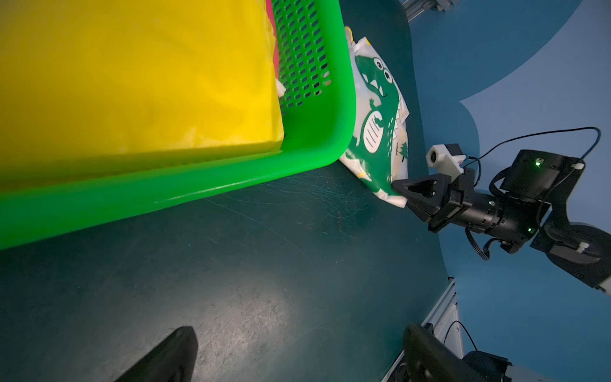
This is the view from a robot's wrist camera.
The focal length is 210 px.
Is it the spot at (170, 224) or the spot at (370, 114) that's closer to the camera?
spot at (170, 224)
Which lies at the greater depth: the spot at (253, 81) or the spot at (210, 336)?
spot at (210, 336)
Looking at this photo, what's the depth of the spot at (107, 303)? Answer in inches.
6.1
